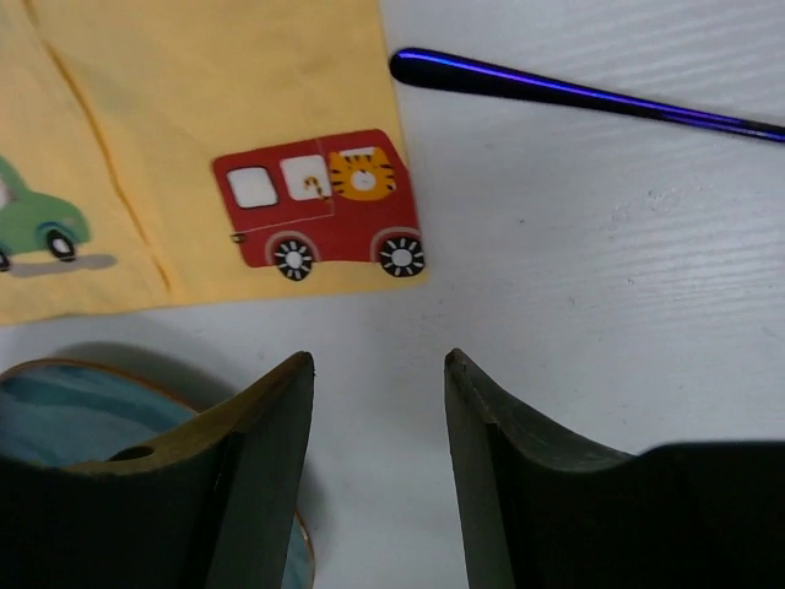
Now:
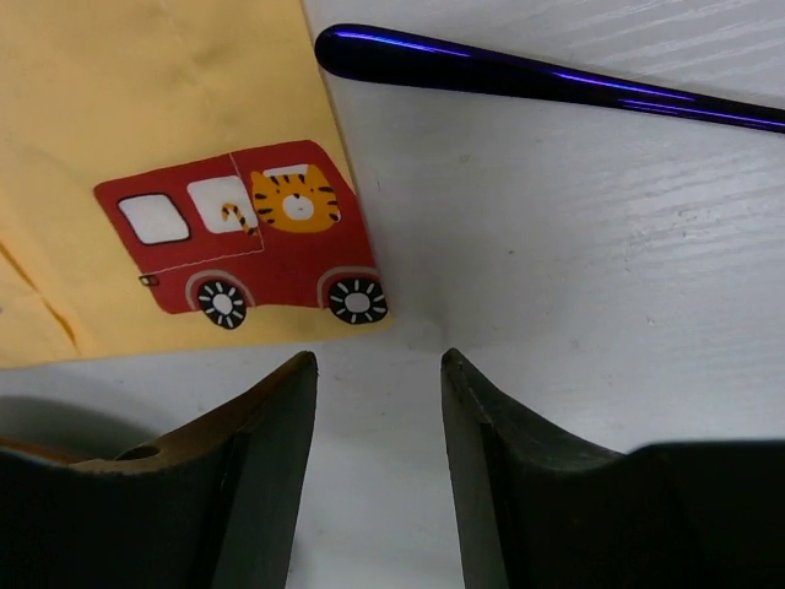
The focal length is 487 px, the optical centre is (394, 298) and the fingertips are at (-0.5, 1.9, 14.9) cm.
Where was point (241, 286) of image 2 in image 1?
[310, 244]
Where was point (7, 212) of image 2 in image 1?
[140, 179]
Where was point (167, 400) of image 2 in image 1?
[235, 347]
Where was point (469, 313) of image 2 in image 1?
[487, 270]
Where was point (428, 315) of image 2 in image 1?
[456, 272]
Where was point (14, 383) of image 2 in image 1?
[111, 328]
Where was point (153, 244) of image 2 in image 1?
[248, 208]
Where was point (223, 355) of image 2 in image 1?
[288, 304]
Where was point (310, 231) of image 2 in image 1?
[371, 199]
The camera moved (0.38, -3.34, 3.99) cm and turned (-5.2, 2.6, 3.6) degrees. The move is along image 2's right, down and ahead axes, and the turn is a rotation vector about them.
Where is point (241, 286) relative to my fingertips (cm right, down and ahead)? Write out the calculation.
Match in image 1: (310, 244)
Lens distortion: small
With the camera's turn undone = (310, 244) rotated by (5.2, -2.6, -3.6) degrees = (281, 204)
Disparity in y = 204 - 286 = -82 px
Pixels from centre = 204 - 298 = -94 px
Depth = (focal length · move down - pixels from centre · move ahead) / disparity = (487 · (-3.34) - (-94) · 3.99) / (-82) = (-1626.58 - (-375.06)) / (-82) = -1251.52 / (-82) = 15.3 cm
Right of the camera = (x - centre x) · depth / focal length = (241 - 394) · 15.3 / 487 = -4.8 cm
Down from the camera = (y - centre y) · depth / focal length = (286 - 298) · 15.3 / 487 = -0.4 cm
Offset = (right, down, depth) - fingertips = (-4.8, -0.4, 15.3) - (-0.5, 1.9, 14.9) = (-4.3, -2.3, 0.4) cm
Between the fingers? no
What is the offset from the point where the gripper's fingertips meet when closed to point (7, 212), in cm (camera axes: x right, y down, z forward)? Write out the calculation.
Match in image 1: (140, 179)
Lens distortion: small
With the camera's turn undone = (140, 179) rotated by (5.2, -2.6, -3.6) degrees = (95, 145)
Disparity in x = 95 - 7 = 88 px
Pixels from centre = 95 - 394 = -299 px
Depth = (focal length · move right - pixels from centre · move ahead) / disparity = (487 · 0.38 - (-299) · 3.99) / 88 = (185.06 - (-1193.01)) / 88 = 1378.07 / 88 = 15.7 cm
Right of the camera ≈ -12.7 cm
Down from the camera ≈ -2.8 cm
Offset = (right, down, depth) - fingertips = (-12.7, -2.8, 15.7) - (-0.5, 1.9, 14.9) = (-12.2, -4.7, 0.8) cm
Between the fingers? no
